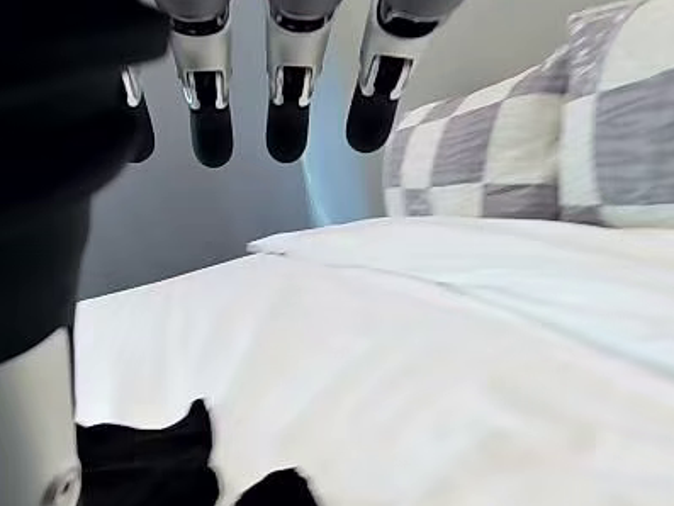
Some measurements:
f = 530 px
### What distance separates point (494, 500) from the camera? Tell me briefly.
10.8 inches or so.

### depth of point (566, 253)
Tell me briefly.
I'd say 23.2 inches.

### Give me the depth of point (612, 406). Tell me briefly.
13.3 inches.

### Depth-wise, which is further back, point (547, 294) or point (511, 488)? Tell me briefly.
Looks like point (547, 294).

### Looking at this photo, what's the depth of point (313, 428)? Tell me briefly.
14.4 inches.

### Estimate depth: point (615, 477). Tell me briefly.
11.0 inches.

